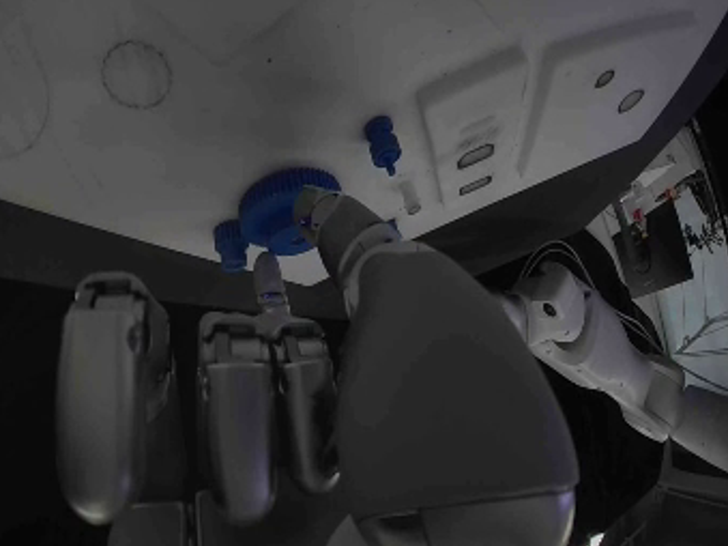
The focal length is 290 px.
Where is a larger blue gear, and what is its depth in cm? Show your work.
Location: (265, 209)
Edge pixels: (264, 249), (303, 167)
Size in pixels = √((303 - 264)² + (249 - 167)²) = 91 px
True size ≈ 4.7 cm
Distance from the camera = focal length · true size / size in pixels = 290 · 4.7 / 91 = 15.0 cm
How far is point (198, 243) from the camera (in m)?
0.174
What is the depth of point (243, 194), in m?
0.148
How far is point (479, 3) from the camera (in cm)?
7.8
